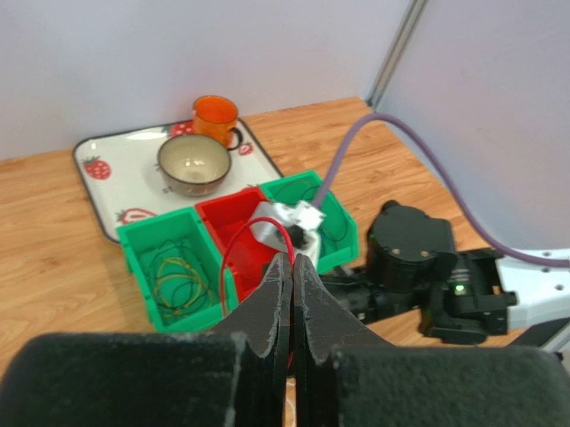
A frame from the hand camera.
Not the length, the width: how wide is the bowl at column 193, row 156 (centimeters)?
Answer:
12.8 centimeters.
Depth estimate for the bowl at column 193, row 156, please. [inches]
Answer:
29.1 inches.
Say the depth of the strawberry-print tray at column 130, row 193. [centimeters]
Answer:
69.3 centimeters.
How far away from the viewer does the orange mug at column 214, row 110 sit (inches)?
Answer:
30.9 inches.
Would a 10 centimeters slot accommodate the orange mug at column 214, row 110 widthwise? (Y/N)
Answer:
Y.
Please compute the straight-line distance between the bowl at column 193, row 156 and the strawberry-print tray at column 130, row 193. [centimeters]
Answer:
13.4 centimeters.
